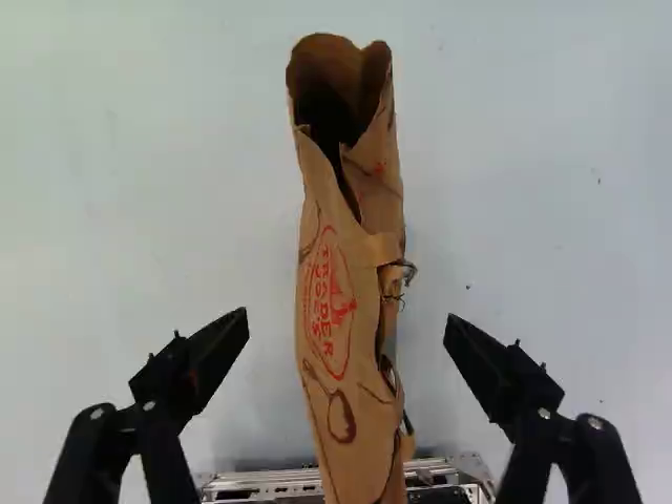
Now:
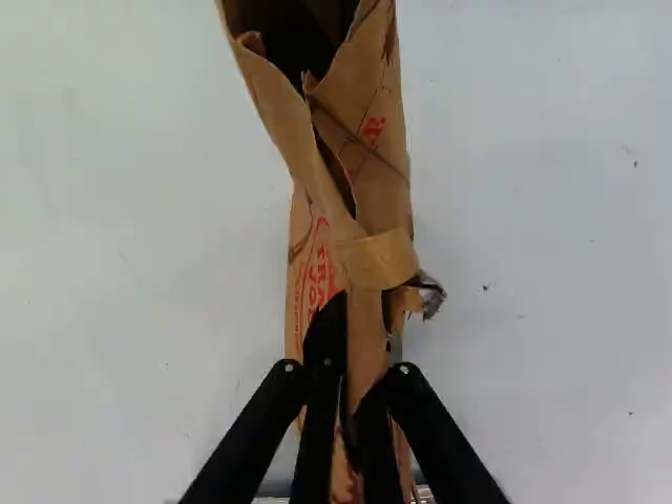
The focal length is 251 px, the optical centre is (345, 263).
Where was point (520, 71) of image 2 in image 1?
[497, 104]
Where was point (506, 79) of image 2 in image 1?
[485, 110]
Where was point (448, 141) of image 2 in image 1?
[436, 162]
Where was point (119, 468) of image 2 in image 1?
hidden
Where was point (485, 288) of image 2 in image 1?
[468, 287]
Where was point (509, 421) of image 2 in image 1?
hidden
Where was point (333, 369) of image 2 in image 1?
moved
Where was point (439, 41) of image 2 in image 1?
[429, 79]
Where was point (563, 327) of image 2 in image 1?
[536, 322]
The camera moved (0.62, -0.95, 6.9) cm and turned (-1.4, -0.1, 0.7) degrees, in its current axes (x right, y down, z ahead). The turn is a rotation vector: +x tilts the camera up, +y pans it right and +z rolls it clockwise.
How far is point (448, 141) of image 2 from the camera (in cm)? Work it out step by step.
In image 1: (436, 162)
Lens distortion: small
Corrected for the turn = (436, 162) rotated by (1.4, 0.1, -0.7) degrees = (436, 154)
Disparity in y = 154 − 141 = 13 px
Pixels from centre = 154 − 263 = -109 px
Depth = (focal length × move down − pixels from centre × move ahead) ÷ disparity = (251 × (-0.95) − (-109) × 6.9) ÷ 13 = (-238.45 − (-752.1)) ÷ 13 = 513.65 ÷ 13 = 39.5 cm
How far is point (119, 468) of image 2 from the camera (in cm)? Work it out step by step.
In image 1: hidden, so can't triangulate
Depth ≈ 44.4 cm
